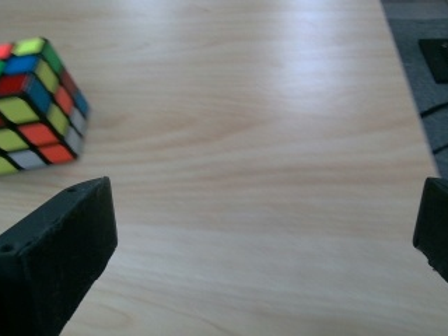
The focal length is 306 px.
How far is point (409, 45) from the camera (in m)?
1.365
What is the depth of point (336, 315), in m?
0.130
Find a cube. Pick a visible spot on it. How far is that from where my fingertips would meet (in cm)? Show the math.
Where the fingertips would meet: at (262, 185), depth ≈ 11.2 cm
Cube: at (9, 105), depth ≈ 16.1 cm
Ahead = object depth - fingertip depth = 16.1 - 11.2 = 4.9 cm
Right of the fingertips ≈ -13.1 cm
Down from the fingertips ≈ -4.0 cm
Distance = √(ahead² + right² + down²) = √(4.9² + (-13.1)² + (-4.0)²) = 14.5 cm
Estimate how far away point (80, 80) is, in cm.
25.5
